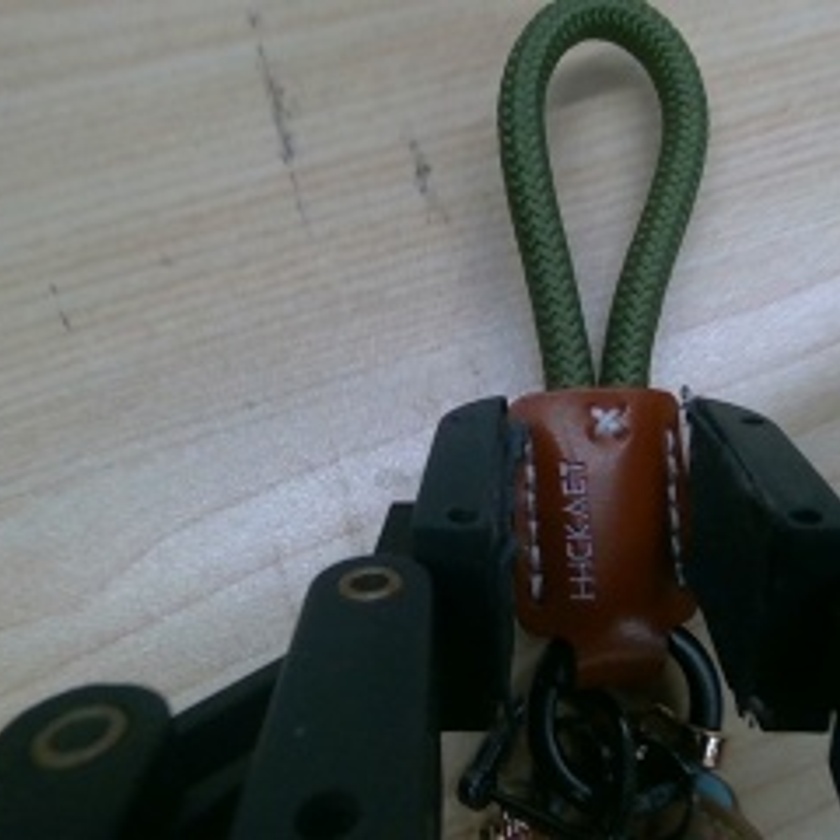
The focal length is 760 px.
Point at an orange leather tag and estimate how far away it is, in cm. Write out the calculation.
Position in the image: (600, 481)
Opposite edges: (601, 389), (606, 683)
Size in pixels = sqrt((606 - 601)^2 + (683 - 389)^2) = 294 px
Actual size: about 3.5 cm
Depth = focal length * actual size / size in pixels = 760 * 3.5 / 294 = 9.0 cm
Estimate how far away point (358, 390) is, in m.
0.122
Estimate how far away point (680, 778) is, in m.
0.087
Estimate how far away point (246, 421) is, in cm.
12.1
